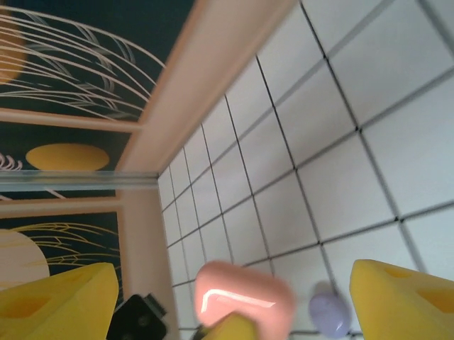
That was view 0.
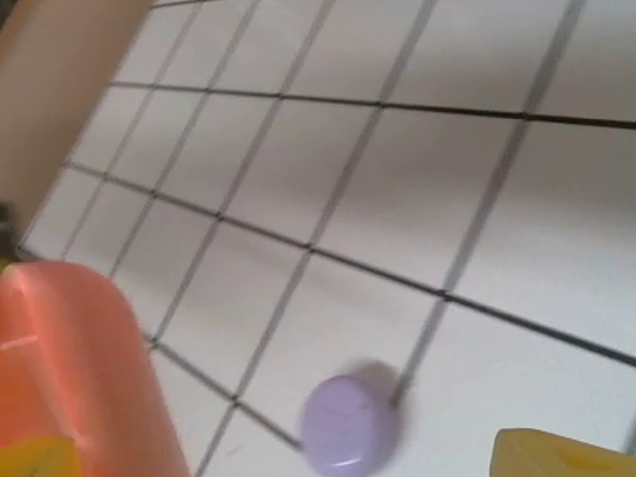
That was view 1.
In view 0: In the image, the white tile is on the right.
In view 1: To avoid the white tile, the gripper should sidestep left.
